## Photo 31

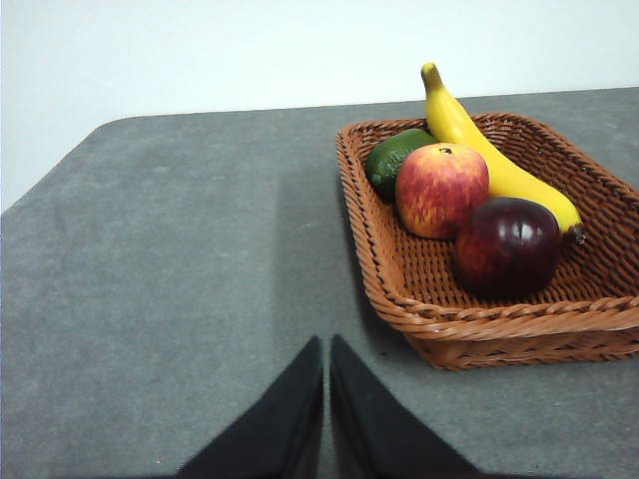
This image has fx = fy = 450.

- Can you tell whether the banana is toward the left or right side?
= right
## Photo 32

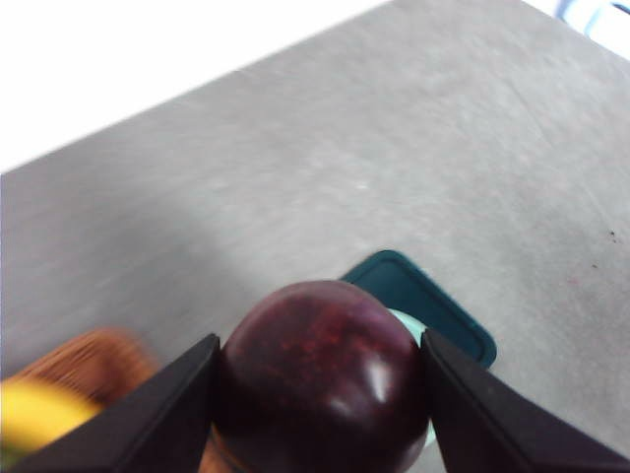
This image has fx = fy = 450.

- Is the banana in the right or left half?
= left
